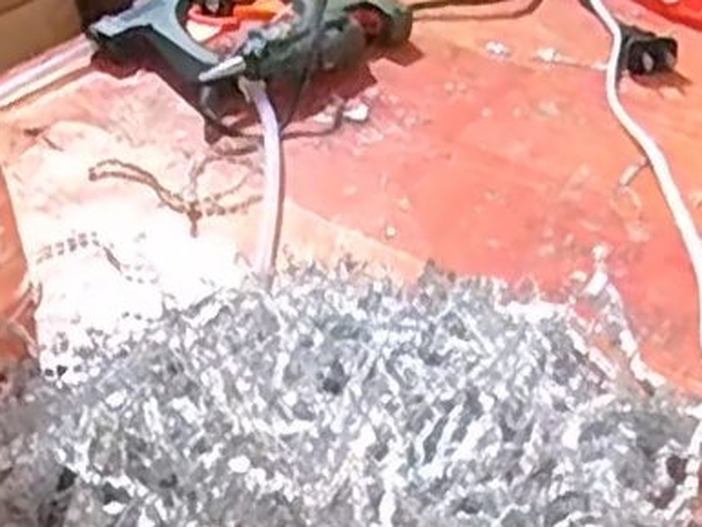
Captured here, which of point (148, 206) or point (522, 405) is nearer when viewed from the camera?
point (522, 405)

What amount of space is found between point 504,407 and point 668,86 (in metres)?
0.315

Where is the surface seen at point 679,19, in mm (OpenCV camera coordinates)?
(192, -143, 651)

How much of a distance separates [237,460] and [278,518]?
2.0 cm

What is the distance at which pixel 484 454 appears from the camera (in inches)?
12.54

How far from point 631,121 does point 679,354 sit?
17.8cm

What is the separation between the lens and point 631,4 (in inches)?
26.67

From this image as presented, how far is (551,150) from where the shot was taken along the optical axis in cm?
54.8

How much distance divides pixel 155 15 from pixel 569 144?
25.9 cm

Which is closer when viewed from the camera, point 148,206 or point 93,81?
point 148,206

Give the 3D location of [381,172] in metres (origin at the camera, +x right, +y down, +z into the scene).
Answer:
(0.015, -0.045, 0.542)

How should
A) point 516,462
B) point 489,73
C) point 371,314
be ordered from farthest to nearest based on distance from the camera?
point 489,73 > point 371,314 > point 516,462

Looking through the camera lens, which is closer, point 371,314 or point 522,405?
point 522,405

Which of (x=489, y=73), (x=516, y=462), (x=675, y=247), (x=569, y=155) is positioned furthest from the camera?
(x=489, y=73)

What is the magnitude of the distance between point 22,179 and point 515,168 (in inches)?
9.68

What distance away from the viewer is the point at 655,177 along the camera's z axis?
52.2 cm

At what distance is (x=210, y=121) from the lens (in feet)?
1.892

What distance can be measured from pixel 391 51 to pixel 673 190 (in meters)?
0.192

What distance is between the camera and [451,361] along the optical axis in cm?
35.1

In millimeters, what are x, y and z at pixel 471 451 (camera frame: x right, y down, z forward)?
(35, 55, 318)

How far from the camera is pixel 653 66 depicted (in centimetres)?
59.7

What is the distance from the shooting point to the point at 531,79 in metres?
0.611

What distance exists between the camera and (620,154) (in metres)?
0.539
